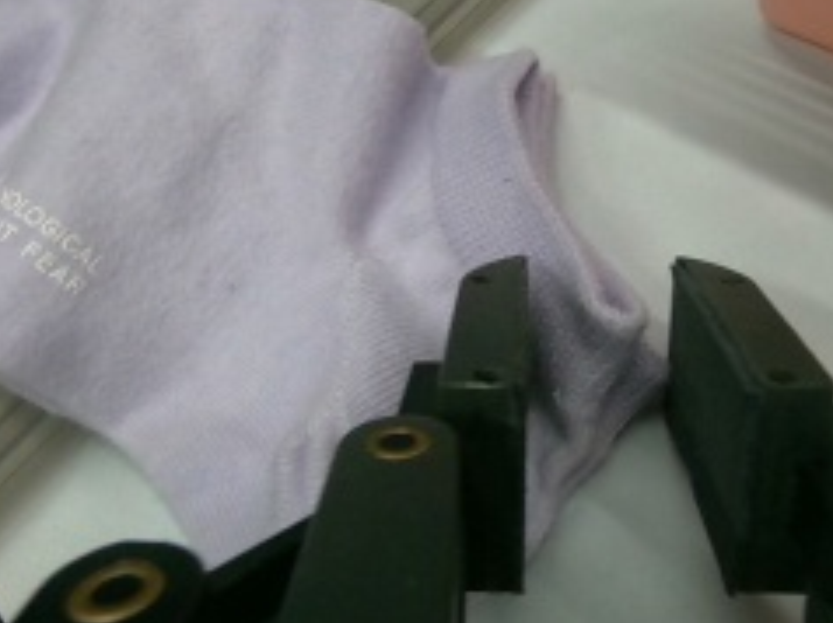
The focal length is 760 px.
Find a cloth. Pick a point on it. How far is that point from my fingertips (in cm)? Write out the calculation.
Where the fingertips would meet: at (593, 331), depth ≈ 11.2 cm
Cloth: at (162, 187), depth ≈ 12.5 cm
Forward = object depth − fingertip depth = 12.5 − 11.2 = 1.3 cm
Right of the fingertips ≈ -7.0 cm
Down from the fingertips ≈ -2.3 cm
Straight-line distance = √(forward² + right² + down²) = √(1.3² + (-7.0)² + (-2.3)²) = 7.5 cm
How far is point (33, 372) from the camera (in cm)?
11.6
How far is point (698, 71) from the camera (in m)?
0.14
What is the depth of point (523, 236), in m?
0.10
